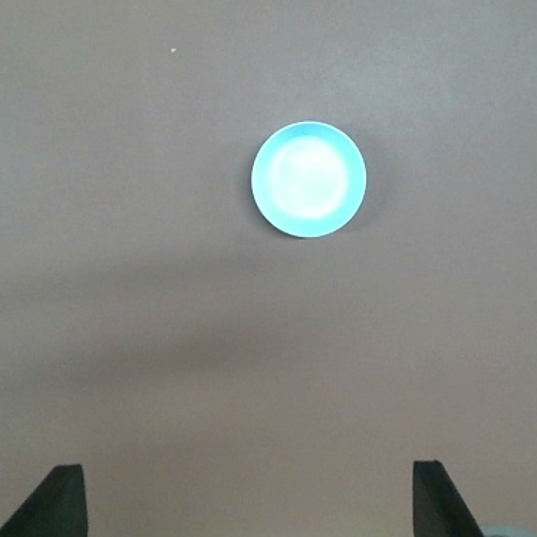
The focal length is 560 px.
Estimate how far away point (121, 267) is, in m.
0.64
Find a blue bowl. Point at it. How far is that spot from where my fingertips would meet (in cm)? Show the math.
Where the fingertips would meet: at (249, 471), depth: about 16.4 cm
Blue bowl: at (309, 177), depth: about 61.4 cm
Ahead = object depth - fingertip depth = 61.4 - 16.4 = 45.0 cm
Right of the fingertips: about 3.6 cm
Down from the fingertips: about -16.1 cm
Total distance = sqrt(ahead^2 + right^2 + down^2) = sqrt(45.0^2 + 3.6^2 + (-16.1)^2) = 47.9 cm
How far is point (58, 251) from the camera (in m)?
0.64
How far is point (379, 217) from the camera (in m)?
0.63
